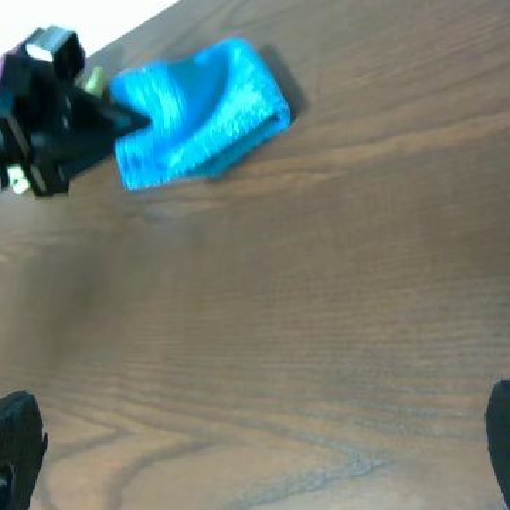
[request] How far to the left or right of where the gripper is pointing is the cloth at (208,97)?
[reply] left 0.039 m
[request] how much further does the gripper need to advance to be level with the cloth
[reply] approximately 0.322 m
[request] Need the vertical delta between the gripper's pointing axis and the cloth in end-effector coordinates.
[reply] up 0.031 m
